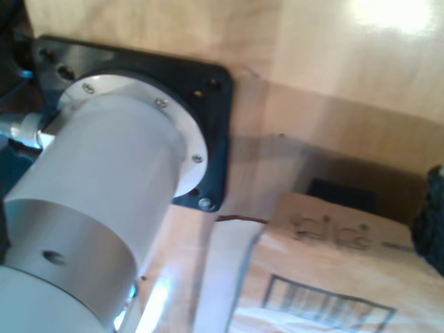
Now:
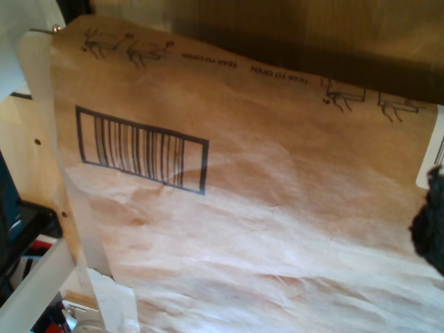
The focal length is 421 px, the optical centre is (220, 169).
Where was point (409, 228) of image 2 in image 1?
out of view
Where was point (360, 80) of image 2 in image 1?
out of view
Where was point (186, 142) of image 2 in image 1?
[375, 308]
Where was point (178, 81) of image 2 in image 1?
[381, 268]
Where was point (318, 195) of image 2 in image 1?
out of view
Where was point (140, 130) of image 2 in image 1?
[334, 297]
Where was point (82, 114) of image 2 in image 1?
[277, 280]
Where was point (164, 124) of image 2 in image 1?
[358, 295]
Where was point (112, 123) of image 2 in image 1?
[307, 290]
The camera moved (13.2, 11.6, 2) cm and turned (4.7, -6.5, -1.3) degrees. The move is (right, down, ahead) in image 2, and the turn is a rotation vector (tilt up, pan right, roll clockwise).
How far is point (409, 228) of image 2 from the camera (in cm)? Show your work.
Same point in image 1: out of view, so can't triangulate
Estimated depth ≈ 19.8 cm
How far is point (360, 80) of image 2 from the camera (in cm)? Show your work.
Same point in image 1: out of view, so can't triangulate
Estimated depth ≈ 26.7 cm
